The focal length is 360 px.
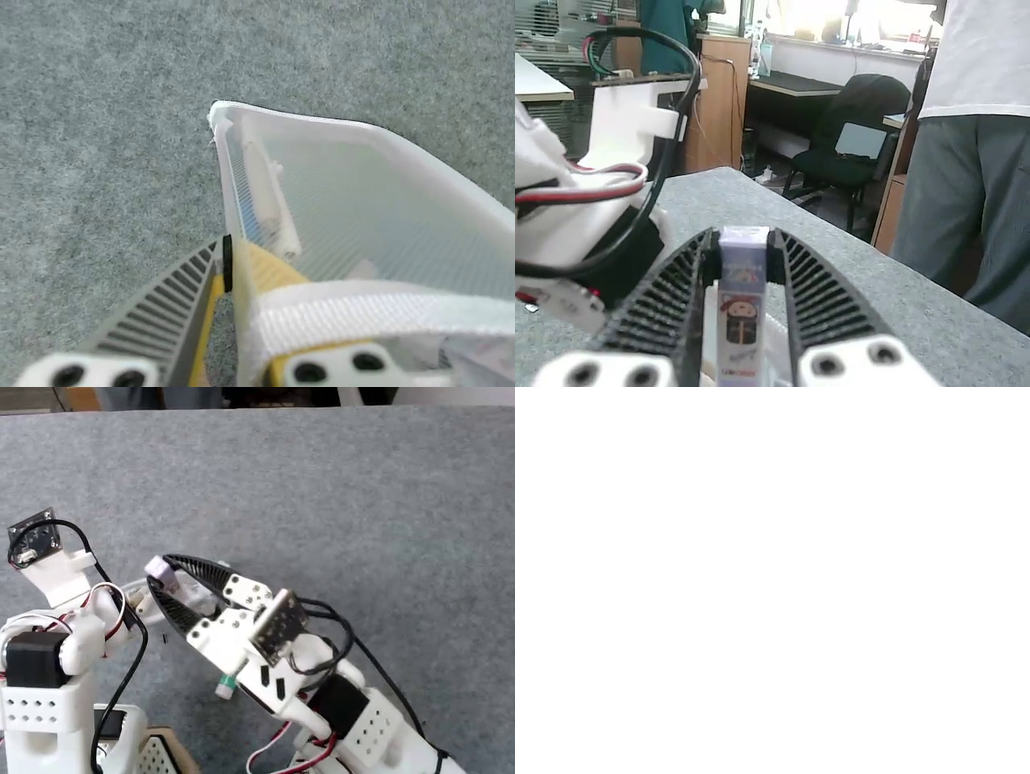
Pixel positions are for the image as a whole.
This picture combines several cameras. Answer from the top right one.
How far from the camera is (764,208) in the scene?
0.64 m

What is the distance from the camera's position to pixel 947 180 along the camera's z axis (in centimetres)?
69.2

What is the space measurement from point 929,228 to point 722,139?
1.38 metres

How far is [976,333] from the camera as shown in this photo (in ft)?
1.39

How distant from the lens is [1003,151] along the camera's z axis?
0.60 metres

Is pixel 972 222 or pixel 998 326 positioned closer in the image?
pixel 998 326

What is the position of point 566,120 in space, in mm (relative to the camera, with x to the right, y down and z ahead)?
(-1108, -378, 2022)

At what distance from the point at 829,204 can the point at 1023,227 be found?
1.34m

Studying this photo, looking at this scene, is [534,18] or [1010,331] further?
[534,18]

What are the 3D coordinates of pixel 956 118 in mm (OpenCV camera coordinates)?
(335, -125, 648)

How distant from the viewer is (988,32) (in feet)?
1.92

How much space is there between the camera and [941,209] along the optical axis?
2.337 feet

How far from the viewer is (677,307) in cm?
9.4

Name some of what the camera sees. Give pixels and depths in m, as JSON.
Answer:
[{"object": "eraser", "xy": [742, 311], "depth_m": 0.133}]

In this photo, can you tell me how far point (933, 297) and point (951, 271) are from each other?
32.3cm

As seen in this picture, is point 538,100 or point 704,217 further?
point 538,100

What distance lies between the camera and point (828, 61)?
219.9cm

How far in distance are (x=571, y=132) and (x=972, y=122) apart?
2047 mm
